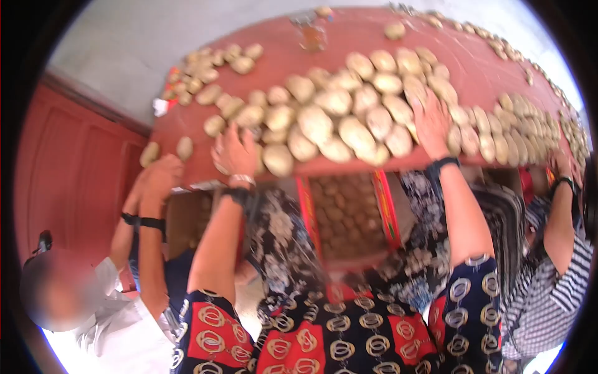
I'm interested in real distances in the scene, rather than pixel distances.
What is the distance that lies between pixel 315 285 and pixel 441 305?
31.8cm

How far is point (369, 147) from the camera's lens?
325 millimetres

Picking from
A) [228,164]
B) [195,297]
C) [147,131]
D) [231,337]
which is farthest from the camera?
[147,131]

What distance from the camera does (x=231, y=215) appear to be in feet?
1.054

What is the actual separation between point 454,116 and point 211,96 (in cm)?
65.7

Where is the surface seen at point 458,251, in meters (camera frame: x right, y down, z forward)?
(0.223, 0.075, 0.205)

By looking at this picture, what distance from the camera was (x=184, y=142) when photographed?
459 mm

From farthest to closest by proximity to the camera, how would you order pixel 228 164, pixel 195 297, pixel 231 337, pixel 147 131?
1. pixel 147 131
2. pixel 228 164
3. pixel 195 297
4. pixel 231 337

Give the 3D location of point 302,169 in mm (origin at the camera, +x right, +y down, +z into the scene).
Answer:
(-6, -65, 412)

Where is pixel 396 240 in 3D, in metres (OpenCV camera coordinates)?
(0.267, 0.119, 0.511)

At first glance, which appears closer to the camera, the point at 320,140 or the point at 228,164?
the point at 320,140

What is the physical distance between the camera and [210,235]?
11.21 inches

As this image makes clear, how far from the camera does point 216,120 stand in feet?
1.438

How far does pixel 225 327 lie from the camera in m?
0.191

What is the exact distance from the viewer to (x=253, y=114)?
38.2cm

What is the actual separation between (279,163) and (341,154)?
0.408 ft

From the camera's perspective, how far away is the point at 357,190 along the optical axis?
740 millimetres

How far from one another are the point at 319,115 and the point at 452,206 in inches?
11.00

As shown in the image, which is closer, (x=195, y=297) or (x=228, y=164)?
(x=195, y=297)

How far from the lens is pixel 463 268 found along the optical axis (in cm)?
18.4

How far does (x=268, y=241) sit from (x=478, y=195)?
1.902ft

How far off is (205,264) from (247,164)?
0.208 meters
